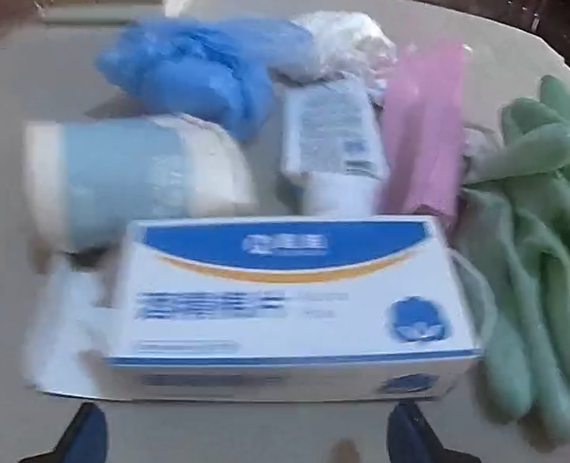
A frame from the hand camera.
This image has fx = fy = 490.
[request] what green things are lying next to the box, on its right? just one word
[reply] gloves
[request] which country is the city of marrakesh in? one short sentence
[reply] marrakesh is in morocco.
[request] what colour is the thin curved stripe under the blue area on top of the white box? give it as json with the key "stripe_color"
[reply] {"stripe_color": "orange"}
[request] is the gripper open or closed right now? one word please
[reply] open
[request] is pixel (529, 127) more distant from the lens than pixel (569, 391)
Reply YES or NO.
[reply] YES.
[request] Camera distance of pixel (225, 159)? Write numbers in words.
[reply] Seven inches.
[request] dist the box @ (287, 311) to pixel (569, 391)? Write numbers in words.
[reply] Four inches.
